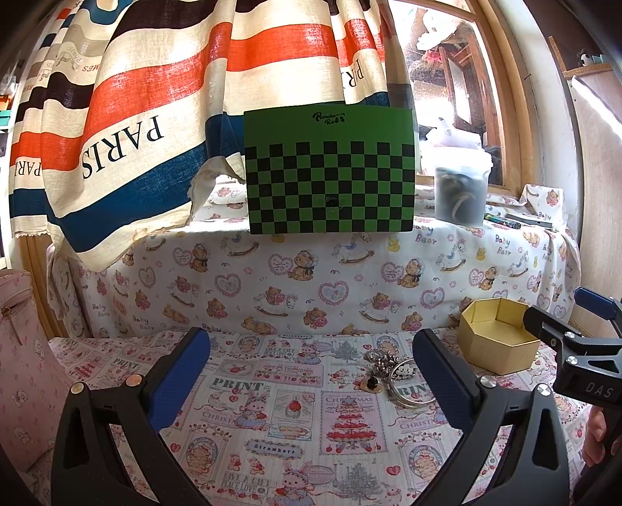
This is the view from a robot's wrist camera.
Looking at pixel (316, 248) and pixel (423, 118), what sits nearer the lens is pixel (316, 248).
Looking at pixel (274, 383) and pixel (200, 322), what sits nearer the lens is pixel (274, 383).
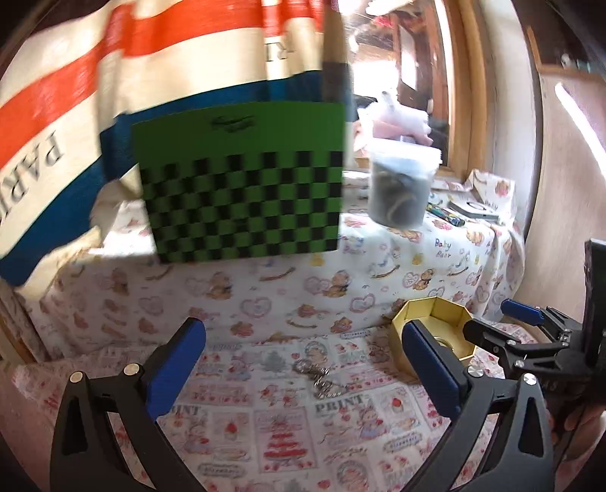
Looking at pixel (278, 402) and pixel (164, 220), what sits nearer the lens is pixel (164, 220).
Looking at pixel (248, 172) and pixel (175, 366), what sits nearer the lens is pixel (175, 366).
